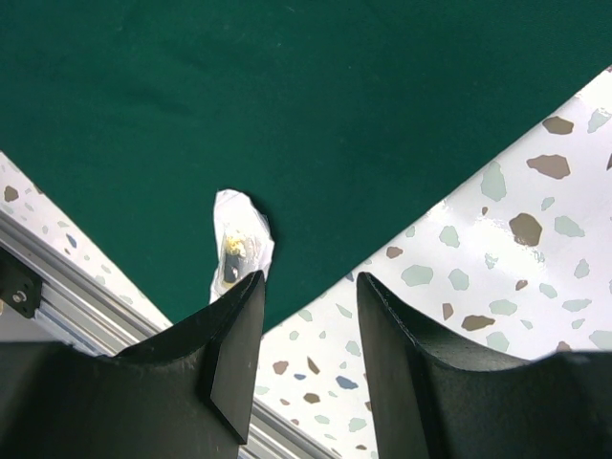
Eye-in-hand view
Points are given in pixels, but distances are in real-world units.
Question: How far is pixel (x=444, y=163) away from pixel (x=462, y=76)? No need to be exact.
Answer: About 0.05 meters.

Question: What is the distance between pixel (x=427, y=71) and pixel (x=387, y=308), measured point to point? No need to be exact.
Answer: About 0.15 meters.

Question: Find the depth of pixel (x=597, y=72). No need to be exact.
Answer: About 0.17 meters.

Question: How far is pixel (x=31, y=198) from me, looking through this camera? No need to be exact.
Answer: About 0.36 meters.

